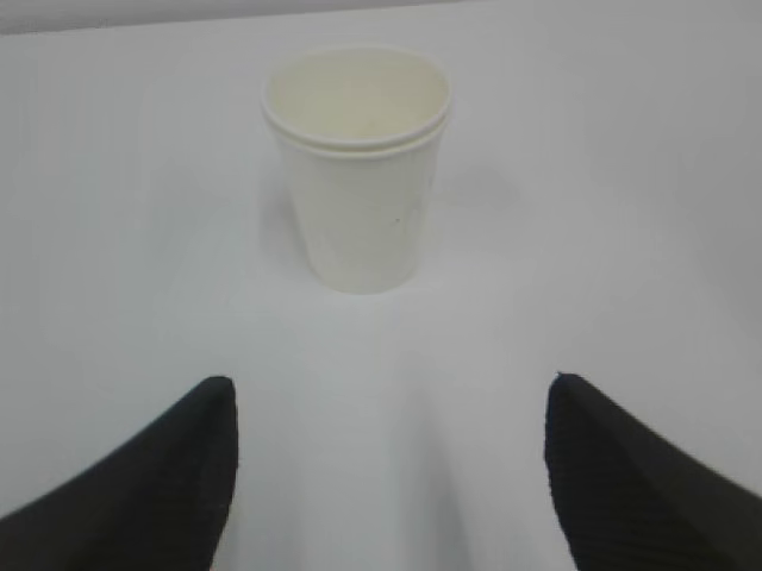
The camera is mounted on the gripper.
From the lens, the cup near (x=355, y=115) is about 256 mm away.
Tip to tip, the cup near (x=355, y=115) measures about 104 mm.
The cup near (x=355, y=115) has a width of 56 mm.
